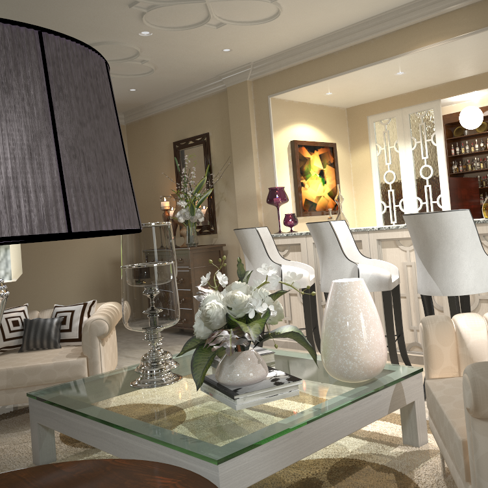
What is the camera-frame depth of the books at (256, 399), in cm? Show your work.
Opposite edges: (201, 389), (299, 391)
Actual size across the line of sight ≈ 37.6 cm
Size in pixels = √((299 - 201)² + (391 - 389)²) = 98 px
Focal length ≈ 570 px
Depth = focal length × actual size / size in pixels = 570 × 37.6 / 98 = 218.7 cm
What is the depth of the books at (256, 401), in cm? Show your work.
Opposite edges: (201, 390), (299, 393)
Actual size across the line of sight ≈ 37.0 cm
Size in pixels = √((299 - 201)² + (393 - 390)²) = 98 px
Depth = focal length × actual size / size in pixels = 570 × 37.0 / 98 = 215.2 cm
